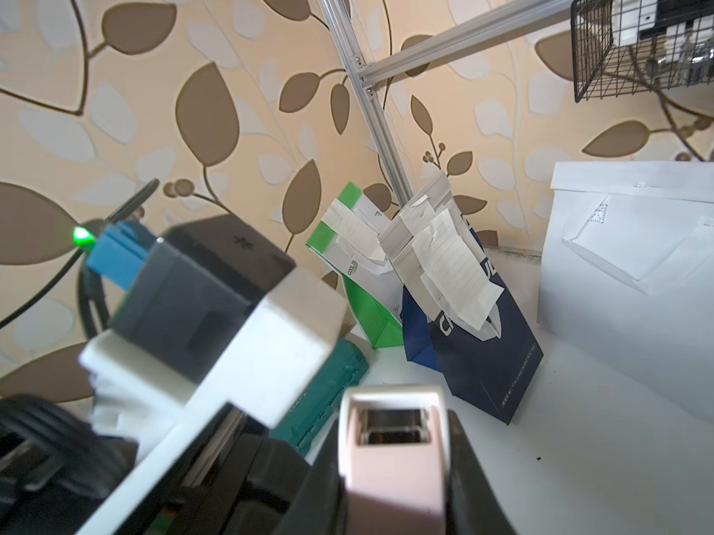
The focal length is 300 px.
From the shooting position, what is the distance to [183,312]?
0.076m

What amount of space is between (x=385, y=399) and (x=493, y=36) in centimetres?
55.1

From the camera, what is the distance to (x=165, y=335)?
0.078 meters

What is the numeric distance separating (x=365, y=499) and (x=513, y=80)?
585 millimetres

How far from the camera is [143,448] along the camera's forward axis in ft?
0.335

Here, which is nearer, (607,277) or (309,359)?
(309,359)

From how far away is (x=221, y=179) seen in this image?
56.3 cm

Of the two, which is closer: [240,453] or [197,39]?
[240,453]

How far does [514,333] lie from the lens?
40.5 centimetres

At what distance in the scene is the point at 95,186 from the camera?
0.472 metres

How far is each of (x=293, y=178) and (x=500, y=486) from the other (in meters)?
0.596

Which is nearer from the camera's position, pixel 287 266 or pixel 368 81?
pixel 287 266

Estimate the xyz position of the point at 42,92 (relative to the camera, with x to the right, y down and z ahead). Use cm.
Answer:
(-40.1, -21.0, 43.0)

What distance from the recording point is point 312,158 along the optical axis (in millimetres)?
656

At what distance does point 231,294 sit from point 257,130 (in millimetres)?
589

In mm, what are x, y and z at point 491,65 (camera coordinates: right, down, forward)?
(229, -318, 478)

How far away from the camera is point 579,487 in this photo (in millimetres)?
322
